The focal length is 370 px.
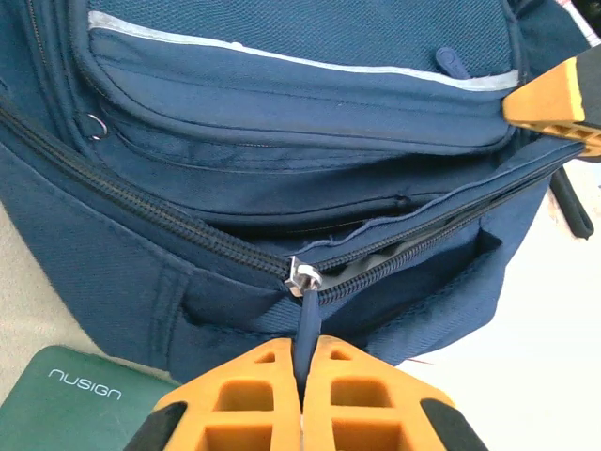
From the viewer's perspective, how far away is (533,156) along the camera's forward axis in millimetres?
188

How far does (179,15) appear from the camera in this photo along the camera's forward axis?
0.156 metres

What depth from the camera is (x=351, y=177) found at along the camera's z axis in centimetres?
19.7

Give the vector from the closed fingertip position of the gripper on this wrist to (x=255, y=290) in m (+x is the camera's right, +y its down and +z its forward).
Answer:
(-0.013, -0.014, 0.016)

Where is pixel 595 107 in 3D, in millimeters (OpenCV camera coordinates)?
(158, -61, 191)

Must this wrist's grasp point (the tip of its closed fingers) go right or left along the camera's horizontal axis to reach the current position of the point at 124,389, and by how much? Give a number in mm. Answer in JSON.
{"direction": "left", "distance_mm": 70}

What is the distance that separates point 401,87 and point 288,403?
17.0 cm

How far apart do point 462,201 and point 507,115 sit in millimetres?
109

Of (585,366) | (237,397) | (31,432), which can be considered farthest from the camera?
(585,366)

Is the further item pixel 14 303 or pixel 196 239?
pixel 14 303

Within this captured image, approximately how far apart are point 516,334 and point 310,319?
309mm

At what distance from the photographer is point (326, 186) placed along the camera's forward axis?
19.1 centimetres

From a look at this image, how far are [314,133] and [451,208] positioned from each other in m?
0.067

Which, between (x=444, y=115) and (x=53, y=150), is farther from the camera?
(x=444, y=115)

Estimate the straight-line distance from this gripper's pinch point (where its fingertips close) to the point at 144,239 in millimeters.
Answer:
56

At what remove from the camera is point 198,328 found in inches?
4.78

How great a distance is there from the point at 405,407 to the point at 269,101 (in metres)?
0.134

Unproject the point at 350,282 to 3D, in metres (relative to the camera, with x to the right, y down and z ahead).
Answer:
(0.017, 0.019, 0.116)

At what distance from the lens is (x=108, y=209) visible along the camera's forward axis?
0.351 feet

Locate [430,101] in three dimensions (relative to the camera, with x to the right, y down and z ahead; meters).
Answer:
(0.073, -0.066, 0.199)

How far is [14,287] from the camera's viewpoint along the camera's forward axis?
15.8 centimetres

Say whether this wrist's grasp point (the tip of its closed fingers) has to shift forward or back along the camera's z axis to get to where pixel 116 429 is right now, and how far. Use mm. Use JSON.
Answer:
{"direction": "forward", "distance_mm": 47}

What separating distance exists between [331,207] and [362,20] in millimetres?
112

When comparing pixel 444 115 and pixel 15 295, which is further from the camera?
pixel 444 115

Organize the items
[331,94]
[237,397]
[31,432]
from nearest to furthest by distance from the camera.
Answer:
1. [237,397]
2. [31,432]
3. [331,94]

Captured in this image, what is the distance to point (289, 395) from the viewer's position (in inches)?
2.55

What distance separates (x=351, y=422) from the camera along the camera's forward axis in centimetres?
5.9
